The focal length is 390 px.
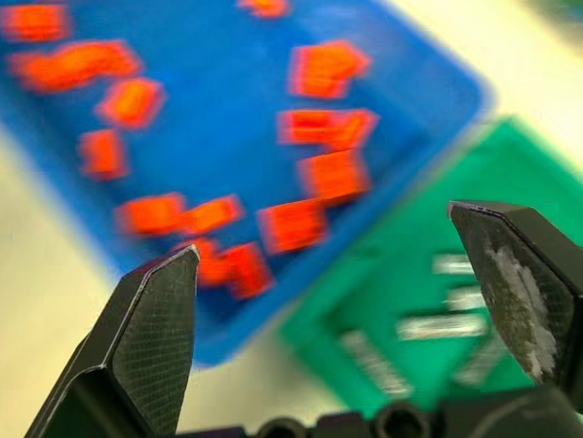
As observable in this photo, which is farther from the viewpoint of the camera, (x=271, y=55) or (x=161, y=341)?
(x=271, y=55)

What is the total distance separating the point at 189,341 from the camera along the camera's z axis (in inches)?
3.59

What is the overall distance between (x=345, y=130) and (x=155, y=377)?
218 millimetres

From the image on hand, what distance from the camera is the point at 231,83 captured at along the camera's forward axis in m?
0.271

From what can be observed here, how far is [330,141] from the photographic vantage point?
0.847 feet

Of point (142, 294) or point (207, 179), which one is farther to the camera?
point (207, 179)

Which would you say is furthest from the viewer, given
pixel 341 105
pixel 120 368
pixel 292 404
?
pixel 341 105

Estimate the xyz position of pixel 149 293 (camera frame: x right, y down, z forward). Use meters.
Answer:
(-0.028, 0.015, 0.075)

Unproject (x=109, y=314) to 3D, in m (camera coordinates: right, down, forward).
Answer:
(-0.033, 0.017, 0.069)

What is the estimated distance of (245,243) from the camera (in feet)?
0.755

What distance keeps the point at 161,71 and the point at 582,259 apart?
0.878 feet

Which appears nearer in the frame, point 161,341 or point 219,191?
point 161,341

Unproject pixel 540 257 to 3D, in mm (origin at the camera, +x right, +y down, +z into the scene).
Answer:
(44, 7, 67)

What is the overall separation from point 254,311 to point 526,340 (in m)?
0.116

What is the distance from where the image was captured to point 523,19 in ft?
1.017

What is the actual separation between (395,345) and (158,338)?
0.558 feet

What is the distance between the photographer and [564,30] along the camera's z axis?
30.0cm

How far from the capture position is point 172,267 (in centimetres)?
8.8

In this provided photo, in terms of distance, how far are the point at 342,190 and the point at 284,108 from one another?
7.6 cm

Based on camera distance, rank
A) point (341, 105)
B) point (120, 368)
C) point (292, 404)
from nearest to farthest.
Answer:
point (120, 368) < point (292, 404) < point (341, 105)

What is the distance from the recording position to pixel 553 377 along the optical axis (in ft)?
0.221

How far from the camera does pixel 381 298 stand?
0.727 ft

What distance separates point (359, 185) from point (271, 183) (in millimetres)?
56
